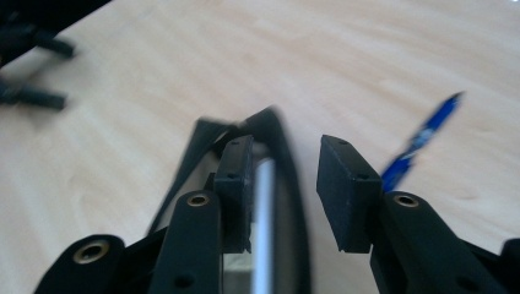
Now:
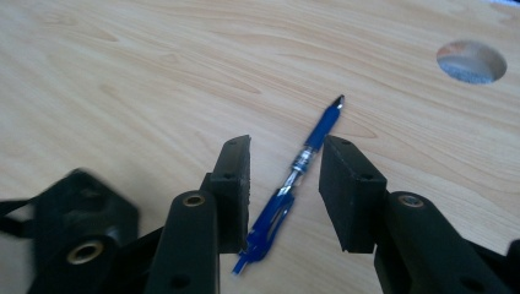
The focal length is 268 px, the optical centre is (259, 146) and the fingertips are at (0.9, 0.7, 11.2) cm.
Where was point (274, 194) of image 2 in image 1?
[396, 158]
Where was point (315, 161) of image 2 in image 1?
[434, 139]
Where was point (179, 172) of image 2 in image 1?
[312, 131]
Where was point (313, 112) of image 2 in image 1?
[431, 101]
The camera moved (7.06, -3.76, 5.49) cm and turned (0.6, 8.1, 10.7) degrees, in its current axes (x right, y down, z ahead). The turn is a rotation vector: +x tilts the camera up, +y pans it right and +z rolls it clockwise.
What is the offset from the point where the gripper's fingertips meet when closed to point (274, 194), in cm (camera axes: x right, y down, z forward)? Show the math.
In image 1: (396, 158)
Lens distortion: small
Without the rotation = (396, 158) rotated by (-0.6, -8.1, -10.7) degrees = (351, 139)
Shift in x = 351 - 274 = 77 px
Pixels from centre = 351 - 259 = 92 px
Depth = (focal length * move right - pixels from centre * move ahead) / shift = (268 * 7.06 - 92 * 5.49) / 77 = (1892.08 - 505.08) / 77 = 1387 / 77 = 18.0 cm
Right of the camera = (x - centre x) * depth / focal length = (274 - 259) * 18.0 / 268 = 1.0 cm
Down from the camera = (y - centre y) * depth / focal length = (194 - 146) * 18.0 / 268 = 3.2 cm
From the fingertips = (right, down, depth) - fingertips = (1.0, 3.2, 18.0) - (0.9, 0.7, 11.2) = (0.1, 2.5, 6.8) cm
Would closing now pinch that exact spot? no
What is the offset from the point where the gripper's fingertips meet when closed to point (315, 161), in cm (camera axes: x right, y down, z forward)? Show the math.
In image 1: (434, 139)
Lens distortion: small
Without the rotation = (434, 139) rotated by (-0.6, -8.1, -10.7) degrees = (381, 116)
Shift in x = 381 - 315 = 66 px
Pixels from centre = 381 - 259 = 122 px
Depth = (focal length * move right - pixels from centre * move ahead) / shift = (268 * 7.06 - 122 * 5.49) / 66 = (1892.08 - 669.78) / 66 = 1222.3 / 66 = 18.5 cm
Right of the camera = (x - centre x) * depth / focal length = (315 - 259) * 18.5 / 268 = 3.9 cm
Down from the camera = (y - centre y) * depth / focal length = (161 - 146) * 18.5 / 268 = 1.0 cm
From the fingertips = (right, down, depth) - fingertips = (3.9, 1.0, 18.5) - (0.9, 0.7, 11.2) = (3.0, 0.3, 7.3) cm
Would closing now pinch that exact spot? no
